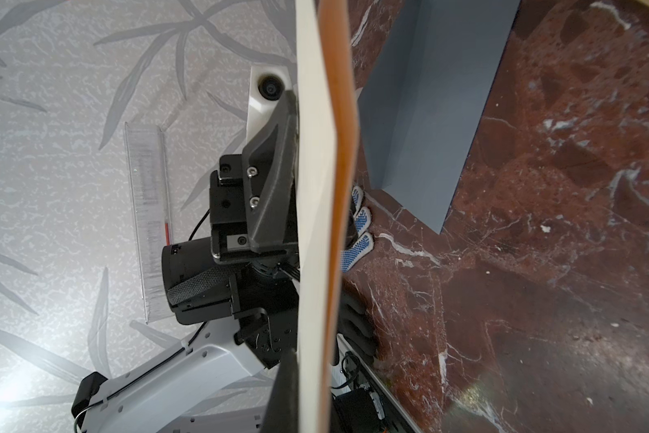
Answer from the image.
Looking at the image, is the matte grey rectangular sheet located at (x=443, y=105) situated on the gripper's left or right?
Right.
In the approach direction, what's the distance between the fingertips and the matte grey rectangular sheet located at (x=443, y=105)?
About 23.5 cm.
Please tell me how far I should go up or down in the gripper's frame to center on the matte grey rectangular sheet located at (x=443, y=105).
Up 4.5 cm.
